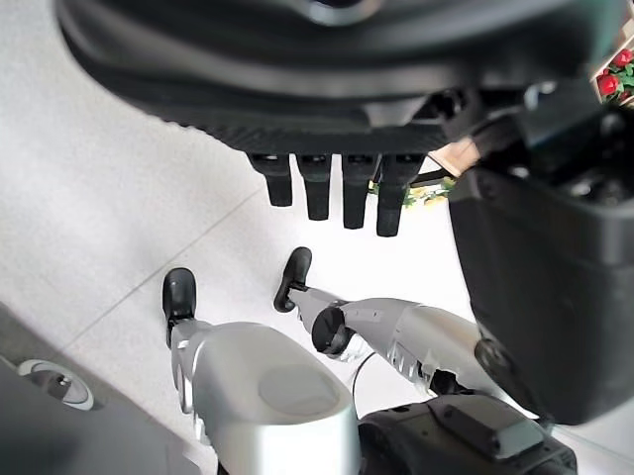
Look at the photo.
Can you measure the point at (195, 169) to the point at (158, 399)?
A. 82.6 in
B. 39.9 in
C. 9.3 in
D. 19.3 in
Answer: D.
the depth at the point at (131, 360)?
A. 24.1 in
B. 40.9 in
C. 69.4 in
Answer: A.
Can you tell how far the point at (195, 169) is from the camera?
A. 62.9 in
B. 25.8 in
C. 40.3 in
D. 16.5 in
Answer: B.
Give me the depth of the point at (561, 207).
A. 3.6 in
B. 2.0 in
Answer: B.
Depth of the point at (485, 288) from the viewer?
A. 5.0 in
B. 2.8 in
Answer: B.
